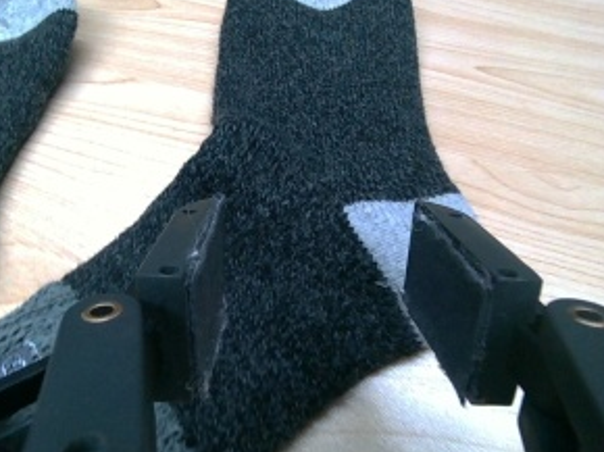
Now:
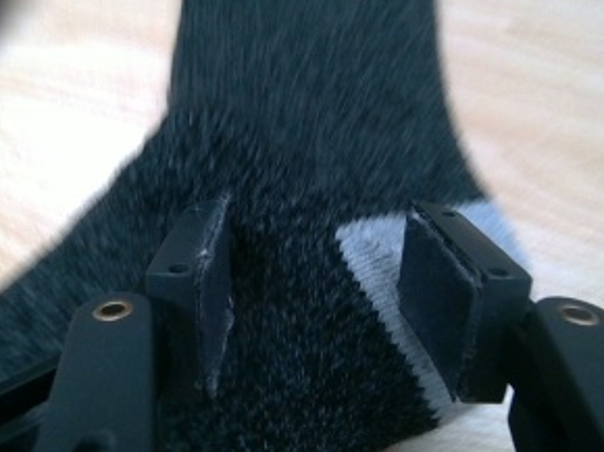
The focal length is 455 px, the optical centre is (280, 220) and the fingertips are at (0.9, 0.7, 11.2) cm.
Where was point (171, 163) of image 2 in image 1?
[221, 156]
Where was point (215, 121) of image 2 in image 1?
[251, 129]
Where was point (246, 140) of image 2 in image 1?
[274, 143]
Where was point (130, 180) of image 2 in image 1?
[191, 170]
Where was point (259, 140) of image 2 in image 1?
[283, 145]
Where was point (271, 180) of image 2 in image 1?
[293, 170]
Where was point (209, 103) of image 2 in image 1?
[245, 119]
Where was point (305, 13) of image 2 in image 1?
[315, 56]
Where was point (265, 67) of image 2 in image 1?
[285, 97]
